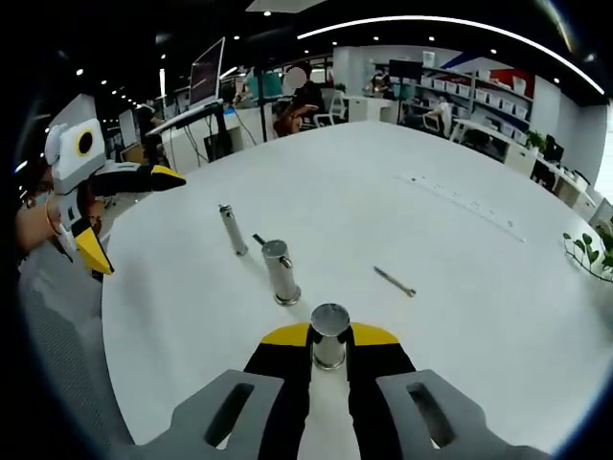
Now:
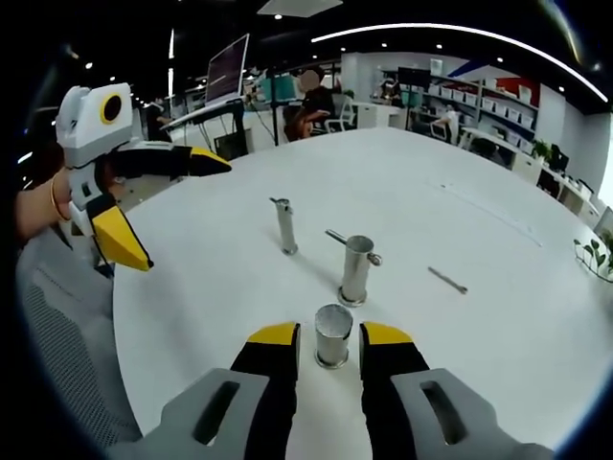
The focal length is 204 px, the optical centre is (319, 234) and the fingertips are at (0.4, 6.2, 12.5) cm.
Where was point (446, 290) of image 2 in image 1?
[393, 292]
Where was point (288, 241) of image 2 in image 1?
[237, 242]
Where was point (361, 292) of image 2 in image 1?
[293, 290]
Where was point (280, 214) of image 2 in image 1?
[224, 219]
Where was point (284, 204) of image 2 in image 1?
[227, 211]
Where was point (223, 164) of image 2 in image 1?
[179, 178]
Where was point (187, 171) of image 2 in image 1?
[150, 187]
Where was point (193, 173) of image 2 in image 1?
[156, 189]
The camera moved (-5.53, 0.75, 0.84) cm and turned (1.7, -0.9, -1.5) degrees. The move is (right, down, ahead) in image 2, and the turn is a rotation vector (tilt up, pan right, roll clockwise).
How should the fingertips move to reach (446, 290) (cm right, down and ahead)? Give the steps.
Same point in image 1: (393, 292)
Lens distortion: too large to triangulate
Estimated depth ≈ 17.3 cm
Right of the camera ≈ 13.0 cm
Down from the camera ≈ 5.8 cm
From the fingertips = (right, down, depth) - fingertips = (13.0, 5.8, 17.3) - (0.4, 6.2, 12.5) = (12.6, -0.4, 4.8) cm
If I closed now, would that point be between the fingertips? no
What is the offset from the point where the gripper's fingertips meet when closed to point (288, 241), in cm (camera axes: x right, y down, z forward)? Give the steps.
Same point in image 1: (237, 242)
Lens distortion: too large to triangulate
Estimated depth ≈ 21.1 cm
Right of the camera = (x - centre x) · depth / focal length = (288 - 319) · 21.1 / 204 = -3.2 cm
Down from the camera = (y - centre y) · depth / focal length = (241 - 234) · 21.1 / 204 = 0.7 cm
From the fingertips = (right, down, depth) - fingertips = (-3.2, 0.7, 21.1) - (0.4, 6.2, 12.5) = (-3.6, -5.5, 8.6) cm
If I closed now, would that point be between the fingertips? no
